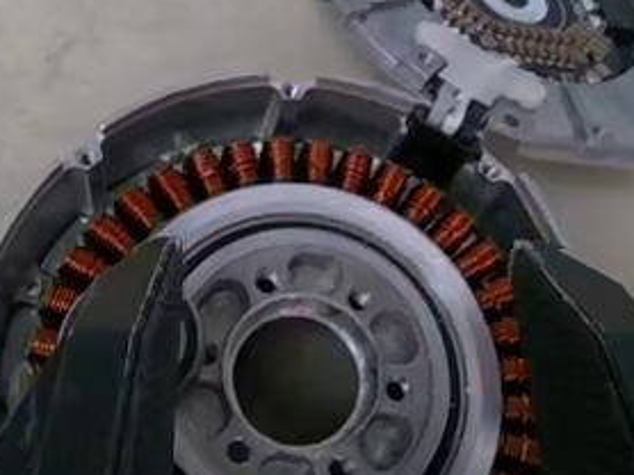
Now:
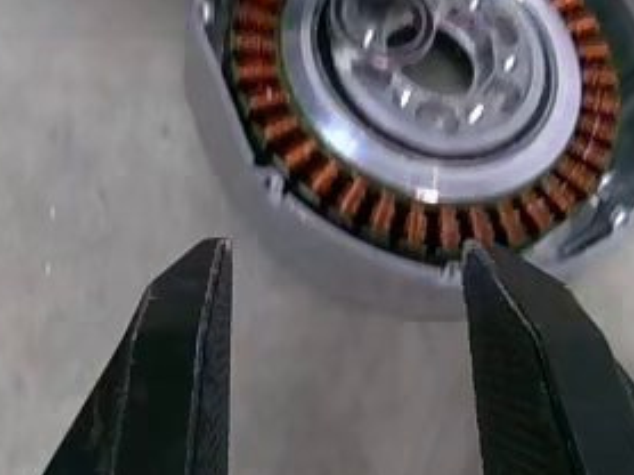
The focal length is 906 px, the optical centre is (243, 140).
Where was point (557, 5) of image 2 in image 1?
[466, 275]
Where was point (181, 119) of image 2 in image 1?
out of view
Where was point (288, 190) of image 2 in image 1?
out of view
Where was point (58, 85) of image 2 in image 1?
out of view
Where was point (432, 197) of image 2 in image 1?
out of view
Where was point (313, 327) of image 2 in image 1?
out of view
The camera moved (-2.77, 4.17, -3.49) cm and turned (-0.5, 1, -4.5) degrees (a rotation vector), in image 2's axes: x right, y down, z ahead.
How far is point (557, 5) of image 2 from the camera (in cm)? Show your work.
Match in image 1: (466, 275)
Lens distortion: small
Without the rotation = (466, 275) rotated by (0.5, -1, 4.5) degrees = (438, 283)
Shift in y = 283 - 5 = 278 px
Pixels from centre = 283 - 140 = 143 px
Depth = (focal length × move down - pixels from centre × move ahead) / shift = (906 × 4.17 - 143 × (-3.49)) / 278 = (3778.02 - (-499.07)) / 278 = 4277.09 / 278 = 15.4 cm
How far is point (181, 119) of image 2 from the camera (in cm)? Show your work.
Match in image 1: out of view, so can't triangulate
Estimated depth ≈ 15.0 cm
